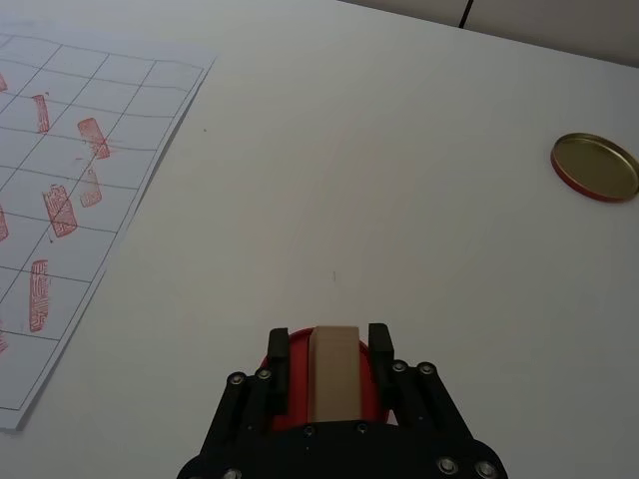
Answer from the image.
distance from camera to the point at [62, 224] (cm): 22.7
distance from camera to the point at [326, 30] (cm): 34.6
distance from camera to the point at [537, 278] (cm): 23.8
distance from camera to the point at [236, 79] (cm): 30.6
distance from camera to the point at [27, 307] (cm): 20.0
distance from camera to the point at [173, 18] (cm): 33.7
